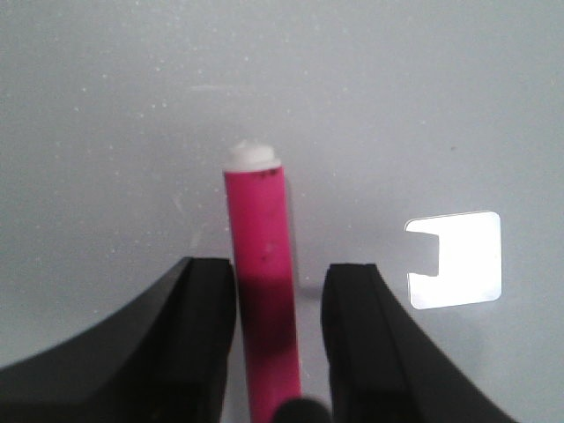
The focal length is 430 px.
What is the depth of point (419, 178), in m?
0.121
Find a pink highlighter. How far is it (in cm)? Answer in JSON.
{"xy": [253, 174], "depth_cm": 10.2}
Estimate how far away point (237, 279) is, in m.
0.112
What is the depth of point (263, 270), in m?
0.108
